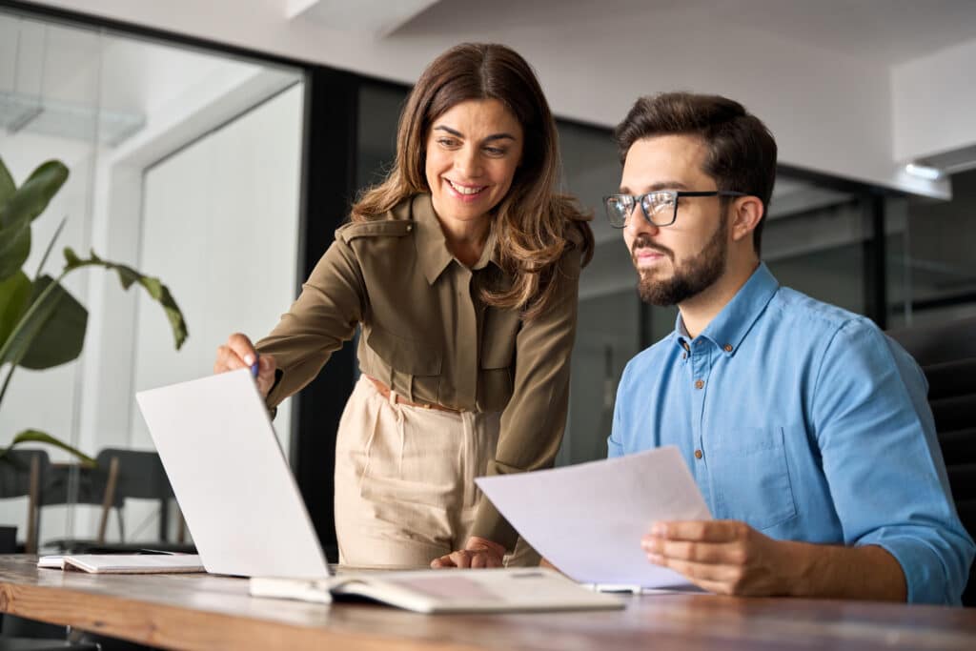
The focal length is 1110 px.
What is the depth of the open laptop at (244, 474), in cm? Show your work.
Opposite edges: (191, 380), (270, 578)
Actual size ≈ 20.7 cm
Apparent size = √((270 - 191)² + (578 - 380)²) = 213 px
Distance from the camera = focal length × actual size / apparent size = 1110 × 20.7 / 213 = 107.9 cm
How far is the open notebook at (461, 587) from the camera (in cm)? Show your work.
Opposite edges: (251, 594), (593, 589)
Actual size ≈ 25.9 cm
Apparent size = √((593 - 251)² + (594 - 589)²) = 342 px
Distance from the camera = focal length × actual size / apparent size = 1110 × 25.9 / 342 = 84.1 cm
